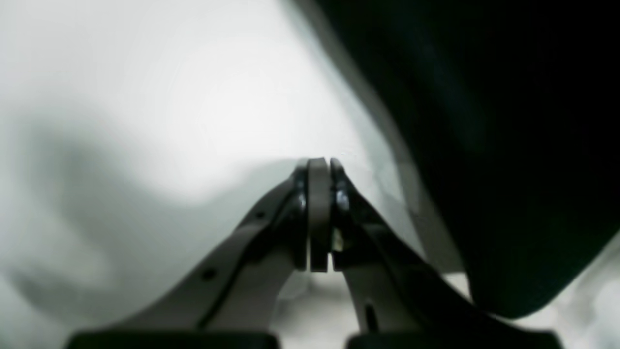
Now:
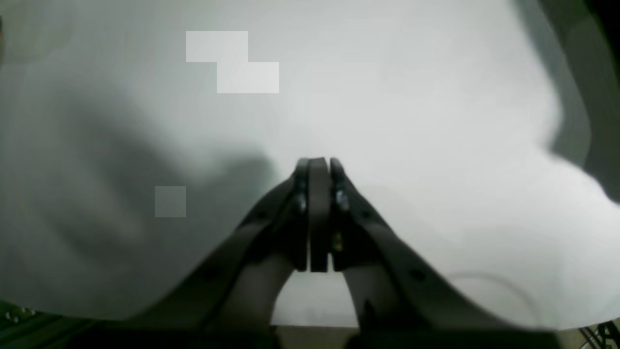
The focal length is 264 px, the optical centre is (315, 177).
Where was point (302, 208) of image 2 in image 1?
on the gripper
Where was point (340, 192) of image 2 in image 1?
on the gripper
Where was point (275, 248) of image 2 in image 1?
on the gripper
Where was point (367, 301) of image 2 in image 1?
on the gripper
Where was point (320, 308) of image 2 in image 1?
out of view
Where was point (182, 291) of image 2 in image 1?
on the gripper
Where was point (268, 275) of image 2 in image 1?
on the gripper
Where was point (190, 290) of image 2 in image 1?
on the gripper
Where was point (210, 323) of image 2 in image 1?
on the gripper
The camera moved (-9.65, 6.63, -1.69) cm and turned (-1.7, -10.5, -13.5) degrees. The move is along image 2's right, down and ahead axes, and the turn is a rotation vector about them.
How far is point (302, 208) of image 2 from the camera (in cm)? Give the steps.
Same point in image 1: it moves with the camera, so can't triangulate
Estimated depth ~ 9.3 cm
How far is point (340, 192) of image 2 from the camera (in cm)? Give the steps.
Same point in image 1: it moves with the camera, so can't triangulate
Estimated depth ~ 9.4 cm
